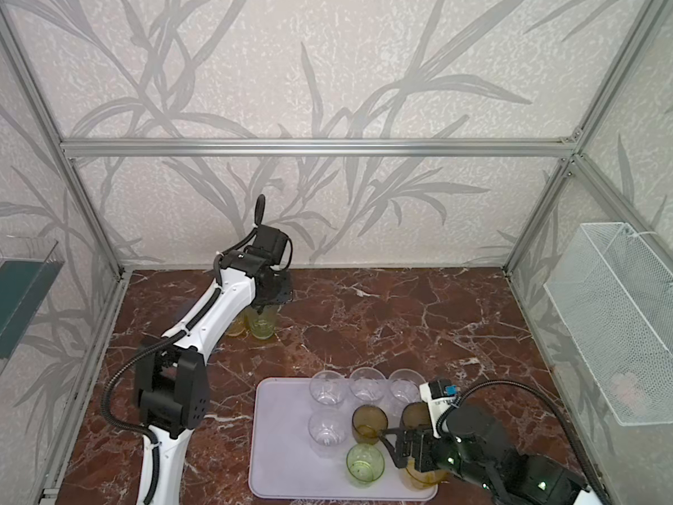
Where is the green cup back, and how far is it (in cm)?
(365, 461), 86.2 cm
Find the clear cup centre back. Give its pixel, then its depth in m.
(367, 385), 0.937 m
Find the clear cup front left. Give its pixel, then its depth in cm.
(327, 387), 92.7 cm
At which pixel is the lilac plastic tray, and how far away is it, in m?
(299, 445), 0.893 m
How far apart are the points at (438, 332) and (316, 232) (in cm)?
43.4
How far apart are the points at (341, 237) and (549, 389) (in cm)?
65.5
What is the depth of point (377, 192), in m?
1.096
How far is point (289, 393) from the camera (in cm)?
97.0
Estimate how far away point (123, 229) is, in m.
1.173
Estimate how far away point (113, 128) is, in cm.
94.7
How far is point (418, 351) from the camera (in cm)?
105.7
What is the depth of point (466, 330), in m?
1.101
